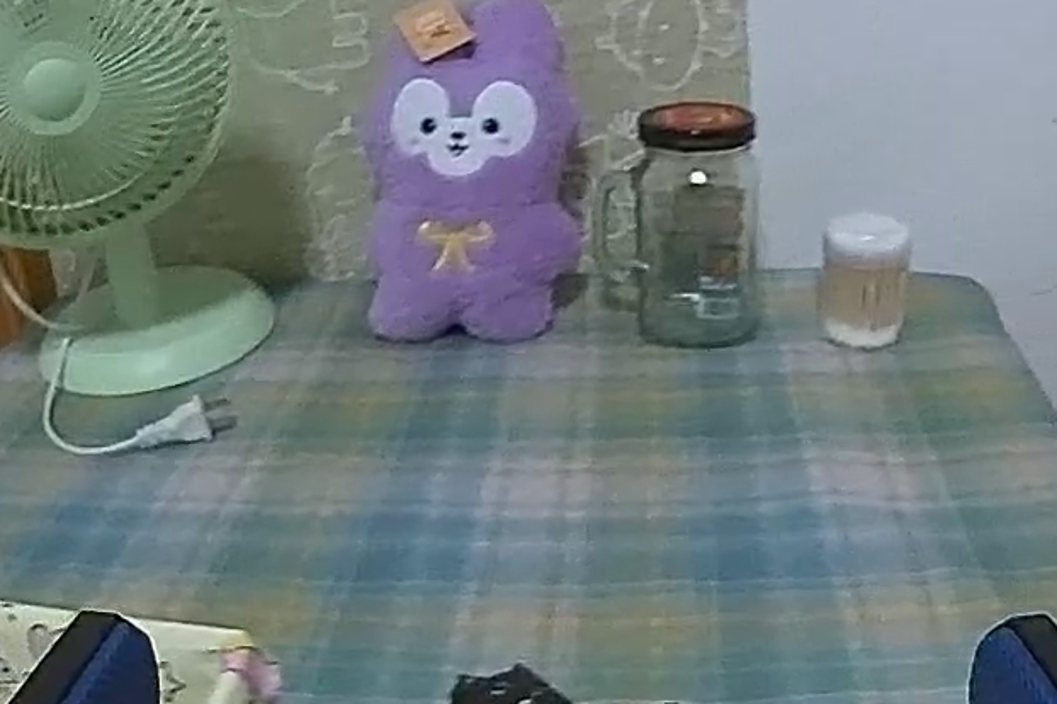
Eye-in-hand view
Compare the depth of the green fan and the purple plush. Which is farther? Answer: the purple plush
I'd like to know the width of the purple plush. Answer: 12.2 cm
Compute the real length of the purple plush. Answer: 18.3 cm
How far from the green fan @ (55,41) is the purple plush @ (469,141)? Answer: 25.9 cm
